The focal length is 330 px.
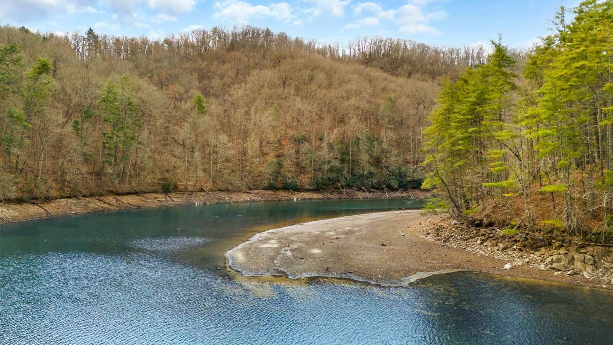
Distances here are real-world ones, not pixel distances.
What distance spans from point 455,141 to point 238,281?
2126cm

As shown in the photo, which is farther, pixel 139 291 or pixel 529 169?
pixel 529 169

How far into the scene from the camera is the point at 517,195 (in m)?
23.7

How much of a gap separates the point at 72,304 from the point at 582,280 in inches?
971

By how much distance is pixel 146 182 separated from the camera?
2156 inches

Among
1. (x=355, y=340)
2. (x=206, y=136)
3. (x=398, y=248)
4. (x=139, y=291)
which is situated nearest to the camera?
(x=355, y=340)

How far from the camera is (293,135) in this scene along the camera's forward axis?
259 feet

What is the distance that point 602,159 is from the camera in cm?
1968

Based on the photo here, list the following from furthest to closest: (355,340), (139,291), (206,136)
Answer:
(206,136), (139,291), (355,340)

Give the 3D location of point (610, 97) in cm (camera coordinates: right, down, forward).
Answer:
(1556, -383, 1768)

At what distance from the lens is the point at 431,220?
3393 cm

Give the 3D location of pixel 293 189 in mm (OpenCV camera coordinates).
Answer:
(-2915, 3718, 70278)

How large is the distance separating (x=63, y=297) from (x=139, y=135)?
47889 mm

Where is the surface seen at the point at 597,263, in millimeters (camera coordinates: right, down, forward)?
(15426, 4829, 18169)

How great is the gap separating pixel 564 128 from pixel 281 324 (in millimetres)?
17883

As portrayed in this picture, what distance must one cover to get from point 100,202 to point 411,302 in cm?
4509

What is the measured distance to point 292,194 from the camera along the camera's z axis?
6870 centimetres

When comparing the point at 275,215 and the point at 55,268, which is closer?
the point at 55,268

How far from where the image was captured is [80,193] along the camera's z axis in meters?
44.9

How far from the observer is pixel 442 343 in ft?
39.1

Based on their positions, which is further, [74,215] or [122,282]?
[74,215]

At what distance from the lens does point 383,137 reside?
8039 centimetres

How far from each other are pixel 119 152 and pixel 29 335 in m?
48.7
